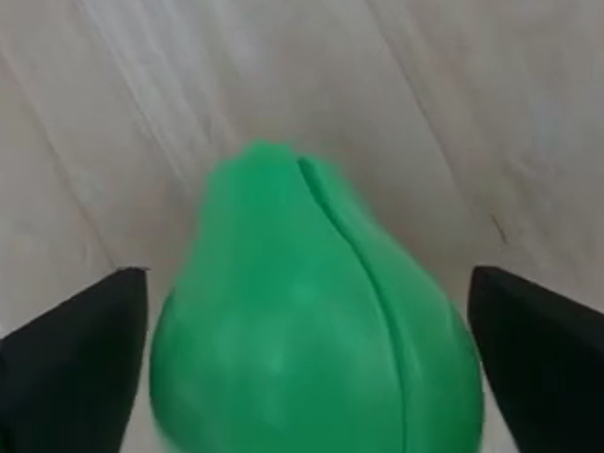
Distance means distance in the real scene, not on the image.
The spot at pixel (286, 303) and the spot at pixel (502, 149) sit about 5.4 centimeters from each other.
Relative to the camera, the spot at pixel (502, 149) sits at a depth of 11.5 centimeters.
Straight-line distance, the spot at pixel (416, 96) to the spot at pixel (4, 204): 8.2 centimeters.
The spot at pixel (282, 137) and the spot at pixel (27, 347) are 6.0 centimeters apart.
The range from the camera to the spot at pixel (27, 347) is 7.3 centimeters.
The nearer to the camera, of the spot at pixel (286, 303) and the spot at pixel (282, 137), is the spot at pixel (286, 303).
